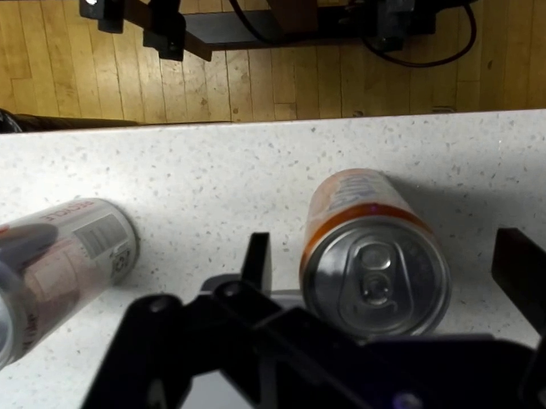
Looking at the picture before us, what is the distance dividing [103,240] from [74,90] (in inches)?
42.56

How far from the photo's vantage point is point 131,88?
44.88 inches

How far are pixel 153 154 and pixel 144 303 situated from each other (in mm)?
165

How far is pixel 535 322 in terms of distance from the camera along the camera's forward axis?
127 millimetres

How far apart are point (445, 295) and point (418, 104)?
98.1cm

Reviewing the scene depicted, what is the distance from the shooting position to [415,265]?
15.0cm

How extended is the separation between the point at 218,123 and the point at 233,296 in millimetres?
160

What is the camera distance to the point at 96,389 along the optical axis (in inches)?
3.34

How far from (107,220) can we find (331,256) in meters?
0.15

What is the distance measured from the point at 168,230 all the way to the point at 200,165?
0.157ft

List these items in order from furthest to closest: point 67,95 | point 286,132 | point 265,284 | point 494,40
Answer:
point 67,95
point 494,40
point 286,132
point 265,284

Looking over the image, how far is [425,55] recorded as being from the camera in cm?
101.9

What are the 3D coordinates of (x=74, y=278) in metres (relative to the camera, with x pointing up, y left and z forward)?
(-0.036, 0.095, 0.208)

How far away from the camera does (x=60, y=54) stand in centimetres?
115.2

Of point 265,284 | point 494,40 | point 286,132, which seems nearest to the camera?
point 265,284

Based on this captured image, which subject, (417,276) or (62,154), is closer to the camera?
(417,276)

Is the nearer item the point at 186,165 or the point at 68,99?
the point at 186,165

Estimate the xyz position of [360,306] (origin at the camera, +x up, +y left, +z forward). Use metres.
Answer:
(-0.038, -0.033, 0.153)

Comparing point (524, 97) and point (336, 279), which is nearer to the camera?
point (336, 279)

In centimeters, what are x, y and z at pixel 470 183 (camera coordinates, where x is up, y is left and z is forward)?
(1.3, -11.7, 24.0)

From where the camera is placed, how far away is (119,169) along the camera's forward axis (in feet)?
0.87

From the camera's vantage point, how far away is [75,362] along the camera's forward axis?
0.983 feet

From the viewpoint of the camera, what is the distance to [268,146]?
25.0cm
